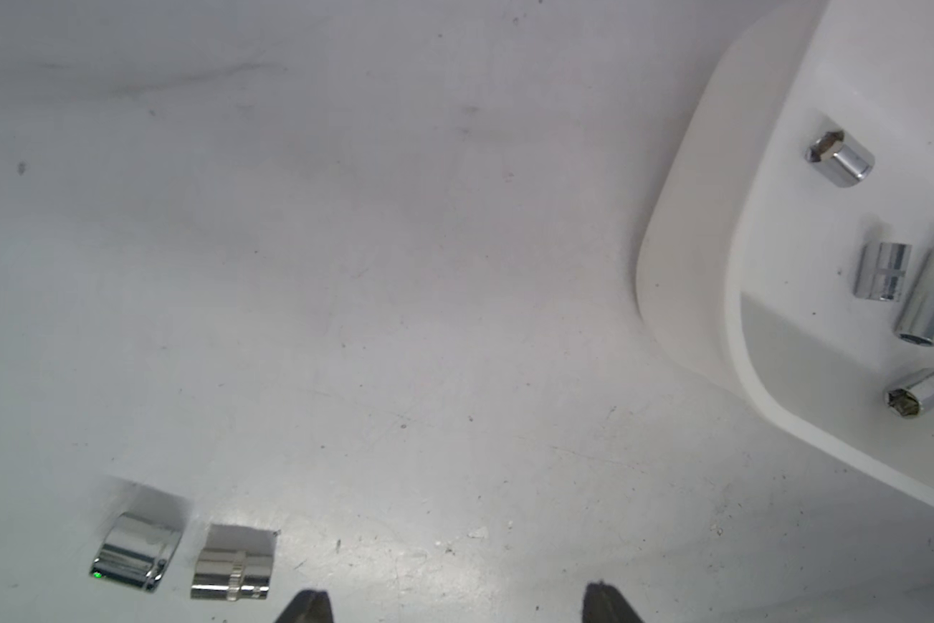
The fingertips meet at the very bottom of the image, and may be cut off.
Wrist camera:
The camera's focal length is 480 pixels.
The forward offset of the short shiny steel socket at (x=925, y=389) from the gripper's fingertips along the approach axis is 5.7 inches.
The lateral move that lines the hand up with the short shiny steel socket at (x=925, y=389) is 9.8 inches to the right.
